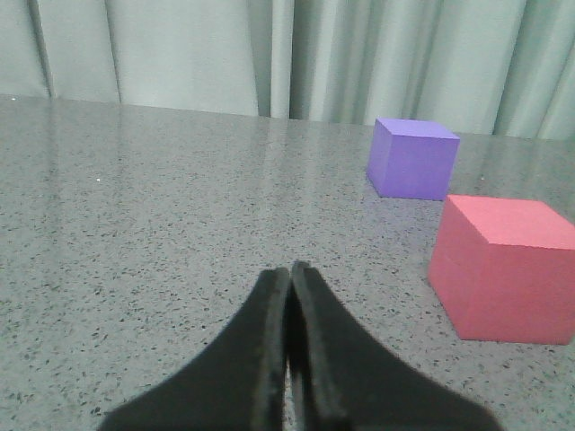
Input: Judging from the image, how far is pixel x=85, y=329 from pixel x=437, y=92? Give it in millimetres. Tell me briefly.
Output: About 591 millimeters apart.
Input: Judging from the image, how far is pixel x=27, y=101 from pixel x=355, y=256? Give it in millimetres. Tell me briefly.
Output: About 520 millimeters apart.
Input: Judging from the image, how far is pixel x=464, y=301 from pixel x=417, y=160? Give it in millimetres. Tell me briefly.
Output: About 179 millimeters apart.
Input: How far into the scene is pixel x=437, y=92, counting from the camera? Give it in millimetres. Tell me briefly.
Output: Somewhere near 662 millimeters.
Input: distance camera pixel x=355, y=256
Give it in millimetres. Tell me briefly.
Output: Maybe 303 millimeters.
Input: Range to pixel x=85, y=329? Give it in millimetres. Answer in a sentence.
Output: It's 217 millimeters away.
